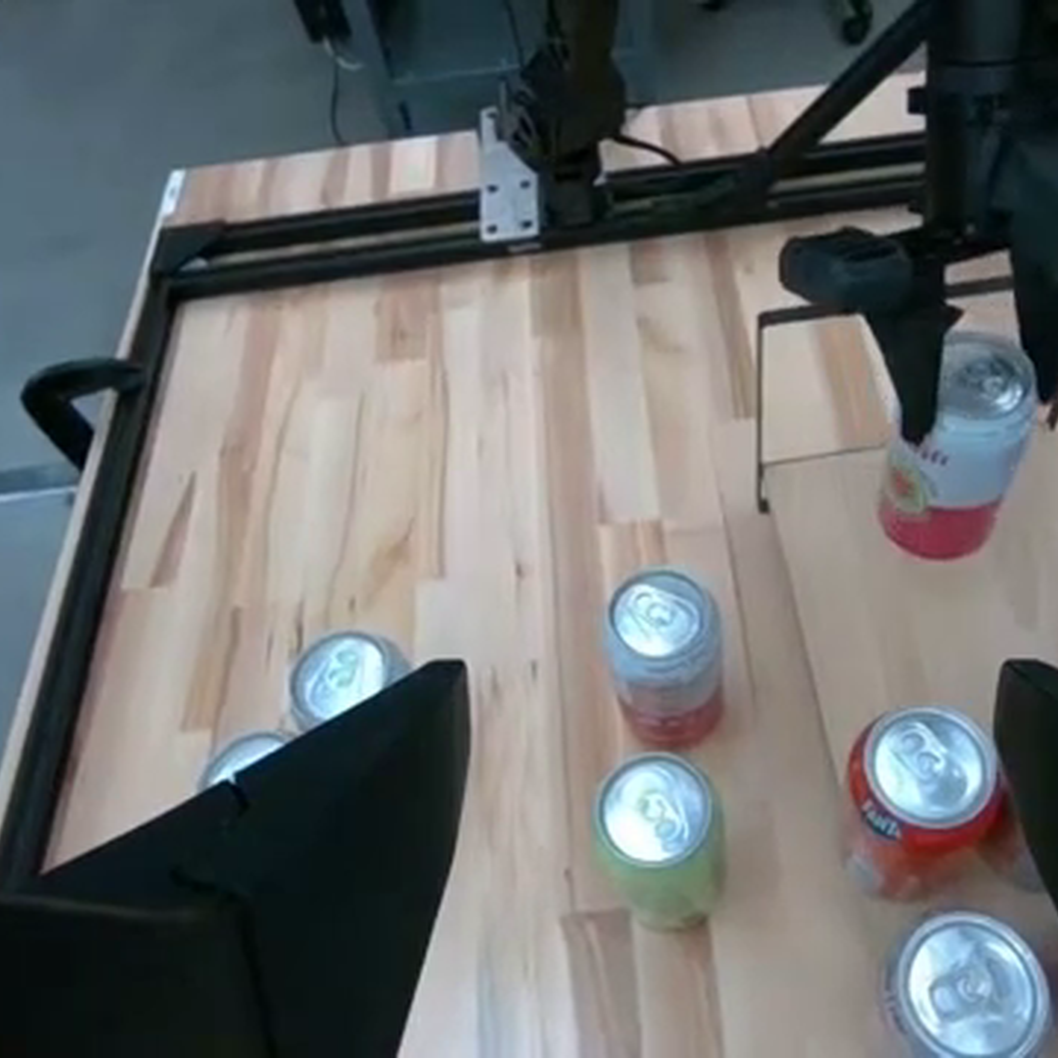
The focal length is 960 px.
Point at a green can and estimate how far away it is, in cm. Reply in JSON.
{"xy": [659, 809], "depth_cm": 44.4}
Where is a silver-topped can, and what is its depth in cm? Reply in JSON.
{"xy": [968, 983], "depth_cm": 34.9}
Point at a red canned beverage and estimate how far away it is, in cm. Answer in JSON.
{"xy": [921, 759], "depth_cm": 40.1}
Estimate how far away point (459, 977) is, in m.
0.52
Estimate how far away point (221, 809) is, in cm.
7.0
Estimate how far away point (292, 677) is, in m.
0.50
